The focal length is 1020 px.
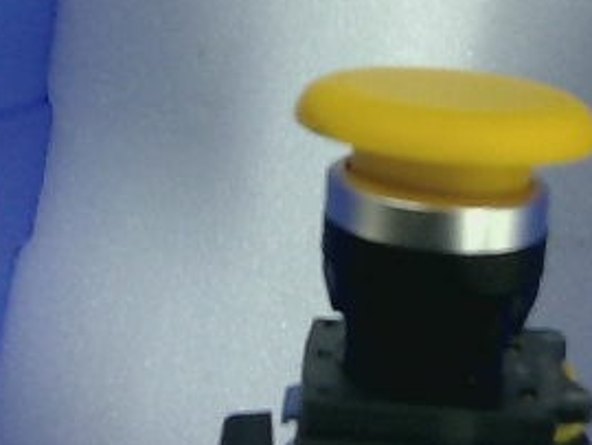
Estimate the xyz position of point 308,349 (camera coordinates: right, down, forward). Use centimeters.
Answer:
(0.2, 1.8, 15.1)

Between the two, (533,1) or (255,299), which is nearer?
(533,1)

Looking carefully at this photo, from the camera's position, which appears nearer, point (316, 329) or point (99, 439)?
point (316, 329)

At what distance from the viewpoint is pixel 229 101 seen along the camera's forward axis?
233 mm

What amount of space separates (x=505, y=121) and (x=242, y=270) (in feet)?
0.39

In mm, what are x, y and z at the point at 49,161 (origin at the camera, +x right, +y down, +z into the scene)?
(-58, -14, 240)

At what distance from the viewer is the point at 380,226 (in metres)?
0.14

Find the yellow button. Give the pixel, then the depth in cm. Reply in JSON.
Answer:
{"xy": [441, 242], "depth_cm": 13.4}

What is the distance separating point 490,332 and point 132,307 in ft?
0.41

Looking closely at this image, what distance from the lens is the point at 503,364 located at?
14.9 centimetres

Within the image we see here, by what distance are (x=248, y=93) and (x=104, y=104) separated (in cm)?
3.4

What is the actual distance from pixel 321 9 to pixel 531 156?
0.345ft

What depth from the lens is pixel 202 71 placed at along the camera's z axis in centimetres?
23.2

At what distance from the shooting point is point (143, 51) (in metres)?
0.23

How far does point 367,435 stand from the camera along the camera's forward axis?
5.54 inches

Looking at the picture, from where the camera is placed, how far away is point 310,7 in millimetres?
227

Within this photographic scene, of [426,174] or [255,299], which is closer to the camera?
[426,174]

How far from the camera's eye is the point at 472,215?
5.26 inches
